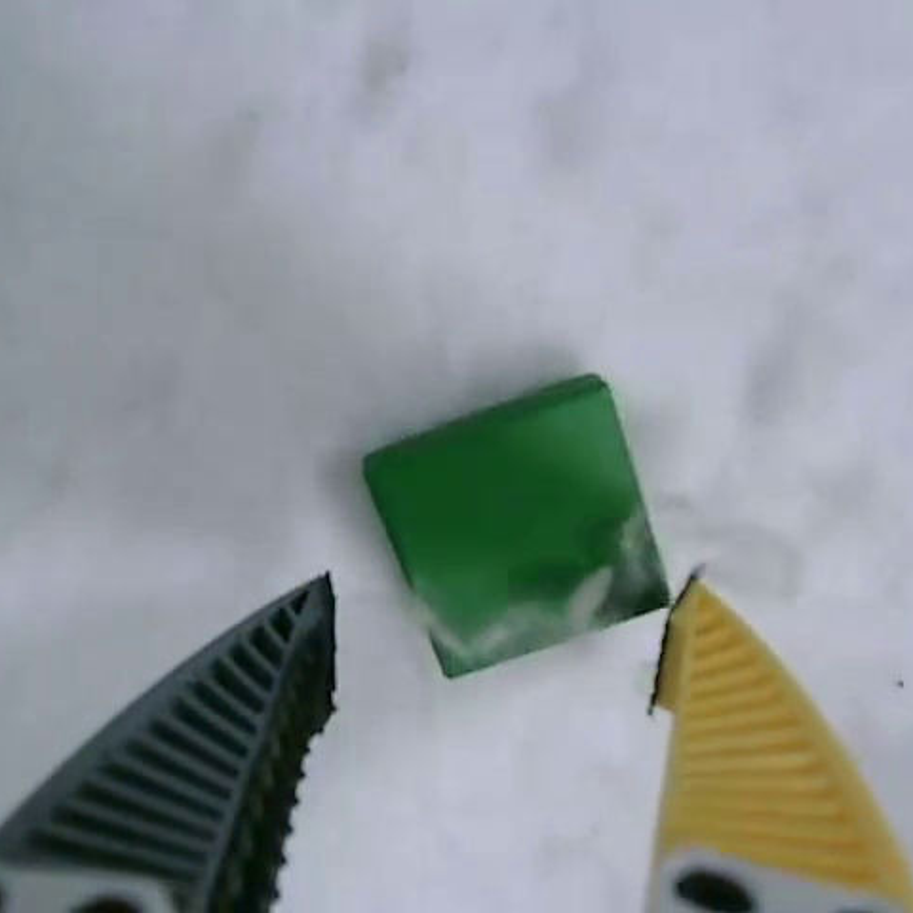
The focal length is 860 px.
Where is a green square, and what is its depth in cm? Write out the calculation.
Pixel: (516, 514)
Endpoints: (400, 566), (637, 485)
Span in pixels = √((637 − 400)² + (566 − 485)²) = 250 px
True span ≈ 3.5 cm
Distance from the camera = focal length × true span ÷ span in pixels = 860 × 3.5 ÷ 250 = 12.0 cm
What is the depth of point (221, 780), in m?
0.086
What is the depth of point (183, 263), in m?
0.116
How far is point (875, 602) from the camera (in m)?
0.132
